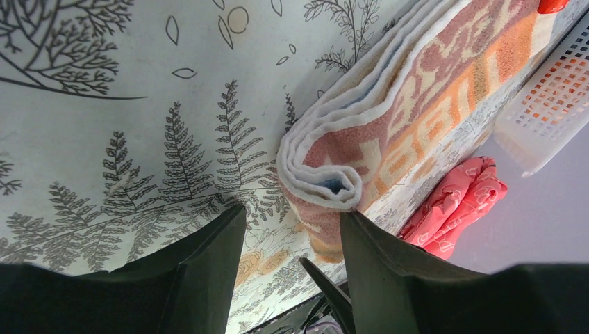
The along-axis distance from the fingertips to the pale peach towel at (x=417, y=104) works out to 0.063 m.
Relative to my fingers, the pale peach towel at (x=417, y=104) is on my right.
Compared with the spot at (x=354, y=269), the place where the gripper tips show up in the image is higher.
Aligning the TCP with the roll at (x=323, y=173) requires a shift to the right.
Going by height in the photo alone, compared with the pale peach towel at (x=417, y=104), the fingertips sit lower.
